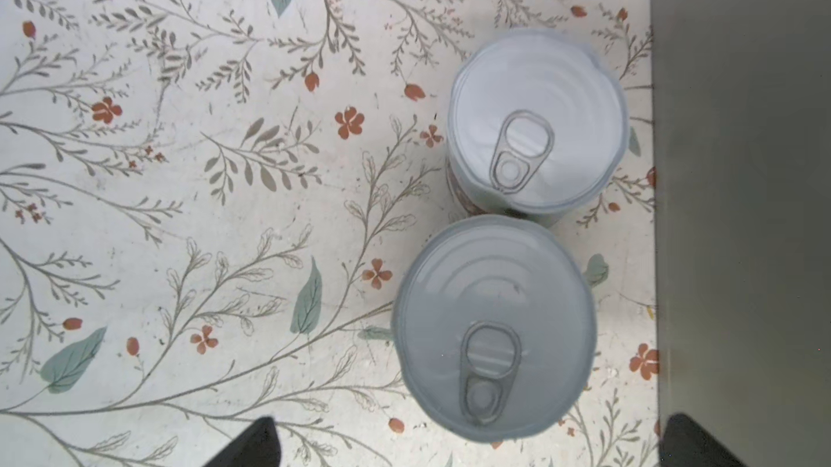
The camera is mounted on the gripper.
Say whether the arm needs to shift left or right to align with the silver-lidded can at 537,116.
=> Should be right.
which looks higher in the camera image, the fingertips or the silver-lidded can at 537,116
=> In the camera image, the silver-lidded can at 537,116 appears higher than the fingertips.
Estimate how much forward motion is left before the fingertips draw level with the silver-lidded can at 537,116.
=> Estimated 9.7 centimetres.
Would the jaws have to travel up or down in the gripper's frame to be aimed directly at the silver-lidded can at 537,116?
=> It's up.
